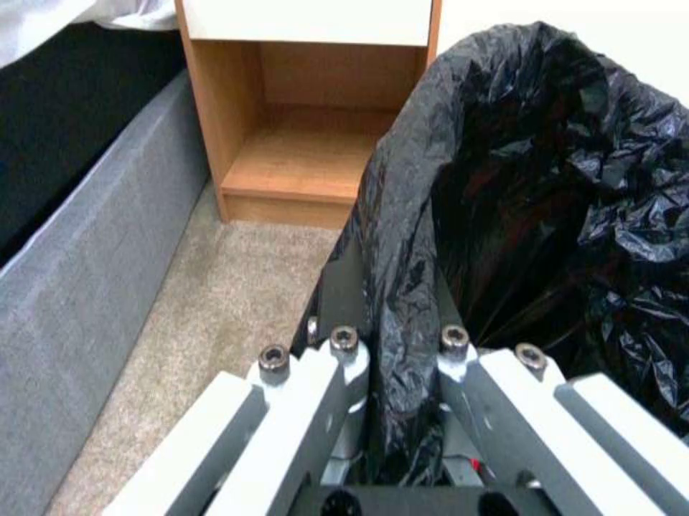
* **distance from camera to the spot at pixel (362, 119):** 85 centimeters.
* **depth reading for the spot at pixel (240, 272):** 65 centimeters.
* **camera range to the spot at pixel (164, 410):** 49 centimeters.
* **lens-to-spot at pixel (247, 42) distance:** 77 centimeters.
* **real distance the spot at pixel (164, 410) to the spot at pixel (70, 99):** 34 centimeters.
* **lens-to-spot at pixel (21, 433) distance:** 37 centimeters.
